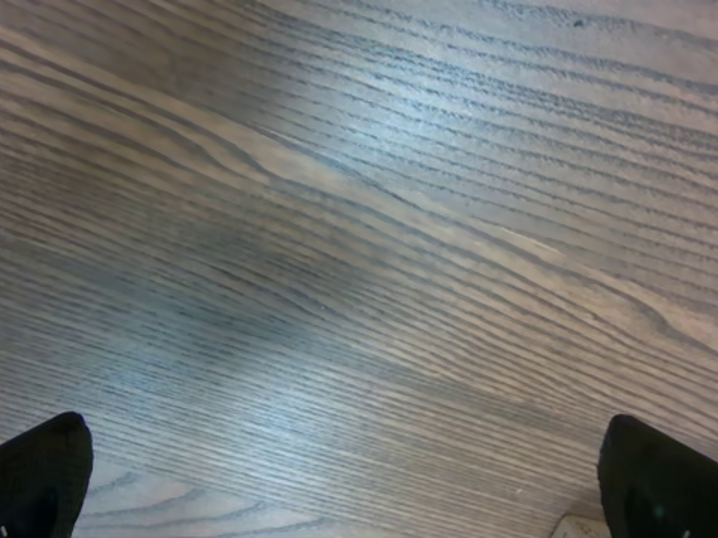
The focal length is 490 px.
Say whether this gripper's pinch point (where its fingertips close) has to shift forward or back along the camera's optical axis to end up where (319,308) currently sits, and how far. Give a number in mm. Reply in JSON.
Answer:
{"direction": "forward", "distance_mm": 109}

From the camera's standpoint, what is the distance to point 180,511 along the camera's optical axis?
0.23 m

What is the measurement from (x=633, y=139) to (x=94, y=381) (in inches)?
9.63

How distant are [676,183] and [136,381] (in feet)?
0.80

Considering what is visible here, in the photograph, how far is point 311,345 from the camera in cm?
20.9

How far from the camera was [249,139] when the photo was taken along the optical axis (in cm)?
17.9

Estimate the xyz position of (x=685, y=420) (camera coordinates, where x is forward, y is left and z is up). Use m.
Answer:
(0.254, -0.168, -0.078)

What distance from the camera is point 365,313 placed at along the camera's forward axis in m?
0.21

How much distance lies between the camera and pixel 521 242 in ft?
0.68

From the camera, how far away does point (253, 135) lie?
17.8 cm

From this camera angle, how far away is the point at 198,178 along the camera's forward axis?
0.18m

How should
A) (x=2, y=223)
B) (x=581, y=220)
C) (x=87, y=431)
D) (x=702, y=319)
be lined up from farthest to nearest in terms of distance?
(x=702, y=319)
(x=581, y=220)
(x=2, y=223)
(x=87, y=431)

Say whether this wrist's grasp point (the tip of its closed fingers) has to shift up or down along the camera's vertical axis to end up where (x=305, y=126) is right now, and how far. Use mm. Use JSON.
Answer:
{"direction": "up", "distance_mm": 87}

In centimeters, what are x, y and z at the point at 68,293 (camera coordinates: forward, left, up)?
(18.5, 11.5, -1.0)

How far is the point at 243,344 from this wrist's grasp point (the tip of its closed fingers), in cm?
11.7

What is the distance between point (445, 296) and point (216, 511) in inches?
5.88

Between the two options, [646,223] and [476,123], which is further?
[646,223]

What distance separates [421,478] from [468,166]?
0.15 m

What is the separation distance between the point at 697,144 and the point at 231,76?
191mm

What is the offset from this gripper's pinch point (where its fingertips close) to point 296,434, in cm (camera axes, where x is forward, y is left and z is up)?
(12.6, 2.4, -4.2)

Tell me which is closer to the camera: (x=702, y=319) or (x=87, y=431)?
(x=87, y=431)

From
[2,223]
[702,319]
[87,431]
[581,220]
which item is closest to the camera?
[87,431]

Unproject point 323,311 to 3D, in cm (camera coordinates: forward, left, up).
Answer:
(20.4, 1.5, -1.8)

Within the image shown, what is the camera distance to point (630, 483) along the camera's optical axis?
8.1cm

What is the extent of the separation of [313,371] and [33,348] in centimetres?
11.5

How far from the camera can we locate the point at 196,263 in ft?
0.62

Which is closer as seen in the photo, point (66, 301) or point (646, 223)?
point (66, 301)
